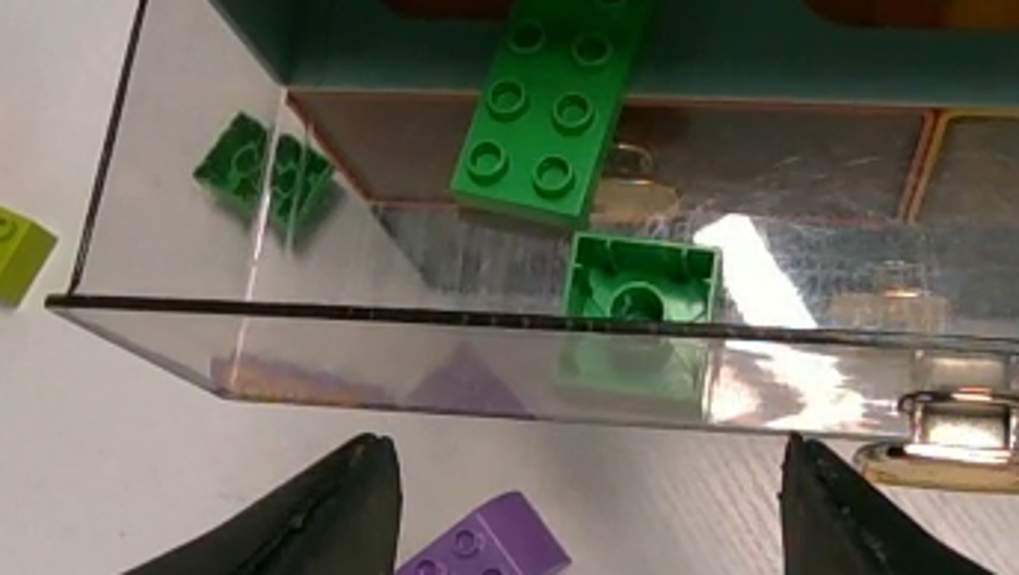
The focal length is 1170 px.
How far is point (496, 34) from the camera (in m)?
0.29
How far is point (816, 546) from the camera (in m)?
0.13
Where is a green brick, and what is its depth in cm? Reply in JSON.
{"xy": [534, 149], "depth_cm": 26.8}
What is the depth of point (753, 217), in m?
0.34
